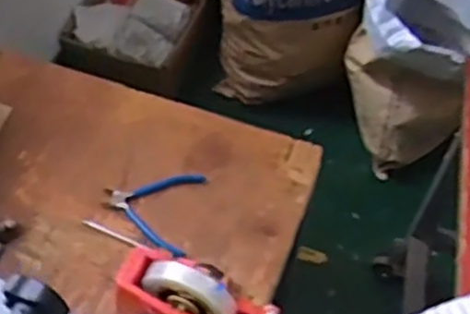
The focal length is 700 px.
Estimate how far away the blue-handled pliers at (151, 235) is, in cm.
100.9
